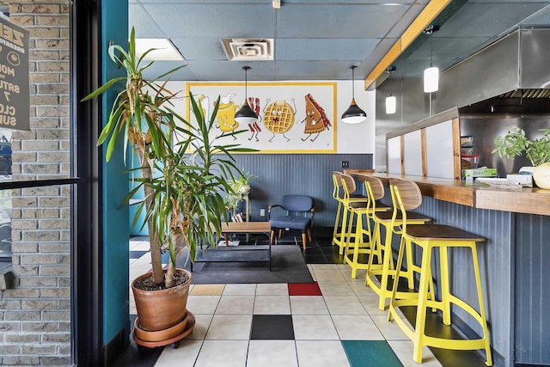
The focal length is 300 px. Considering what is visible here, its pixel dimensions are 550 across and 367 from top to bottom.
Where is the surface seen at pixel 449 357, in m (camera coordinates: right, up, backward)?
(1.13, -1.13, -1.92)

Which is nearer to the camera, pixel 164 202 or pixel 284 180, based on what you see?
pixel 164 202

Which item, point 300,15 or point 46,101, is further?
point 300,15

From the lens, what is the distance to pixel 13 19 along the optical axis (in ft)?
4.68

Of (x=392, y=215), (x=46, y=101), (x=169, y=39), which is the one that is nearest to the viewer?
(x=46, y=101)

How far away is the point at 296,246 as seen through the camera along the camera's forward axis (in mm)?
4609

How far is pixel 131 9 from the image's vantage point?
2.99 metres

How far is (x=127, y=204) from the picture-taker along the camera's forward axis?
2.06m

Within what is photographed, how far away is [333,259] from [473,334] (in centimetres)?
199

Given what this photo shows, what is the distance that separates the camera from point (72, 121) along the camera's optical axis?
171 cm

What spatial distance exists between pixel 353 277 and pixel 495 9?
3.07 m

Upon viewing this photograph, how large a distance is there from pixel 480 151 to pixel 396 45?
2213 millimetres

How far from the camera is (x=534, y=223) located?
1.72 m

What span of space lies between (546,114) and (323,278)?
407 centimetres

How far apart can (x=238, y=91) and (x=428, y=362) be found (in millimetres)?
4756

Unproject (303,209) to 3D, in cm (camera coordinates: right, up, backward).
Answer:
(49, -44, -505)

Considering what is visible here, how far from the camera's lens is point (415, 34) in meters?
3.31

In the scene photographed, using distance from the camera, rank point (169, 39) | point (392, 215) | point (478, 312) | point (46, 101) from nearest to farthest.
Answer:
point (46, 101) < point (478, 312) < point (392, 215) < point (169, 39)

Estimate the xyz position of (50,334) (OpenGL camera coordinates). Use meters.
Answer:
(-1.29, -0.87, -1.70)

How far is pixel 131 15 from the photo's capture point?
310cm

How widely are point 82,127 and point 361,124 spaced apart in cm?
461

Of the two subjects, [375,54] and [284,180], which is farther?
[284,180]

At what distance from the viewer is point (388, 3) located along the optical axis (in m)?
2.92
